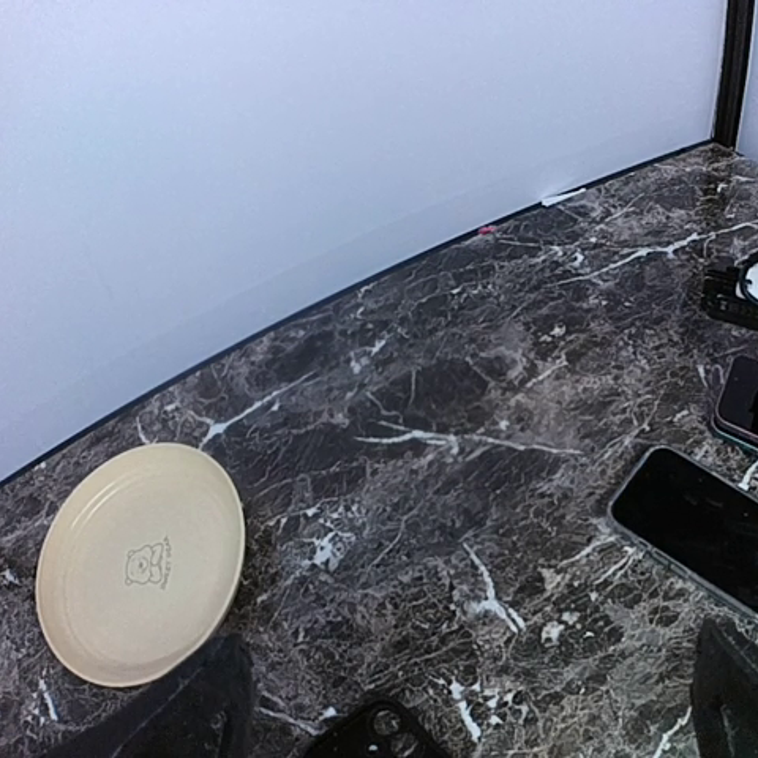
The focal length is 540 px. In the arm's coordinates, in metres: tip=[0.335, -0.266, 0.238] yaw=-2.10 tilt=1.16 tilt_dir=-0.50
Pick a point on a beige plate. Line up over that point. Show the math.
Beige plate: at (139, 559)
Spot straight below the gripper: (510, 746)
Offset right in the image ~ -0.275 m
Offset up in the image ~ 0.117 m
Image right, in the arm's axes = (cos(yaw), sin(yaw)) = (cos(-2.10), sin(-2.10)) = (-0.505, -0.863)
Image up, in the arm's axes = (-sin(yaw), cos(yaw)) = (0.863, -0.505)
Move = offset right * image right + offset up * image up = -0.275 * (-0.505, -0.863) + 0.117 * (0.863, -0.505) = (0.240, 0.178) m
Goal = tip + move = (0.335, -0.266) + (0.240, 0.178) = (0.575, -0.088) m
Length of the move = sqrt(0.240**2 + 0.178**2) = 0.299 m
Lined up before the move (within 0.02 m)? 0.299 >= 0.02, so no
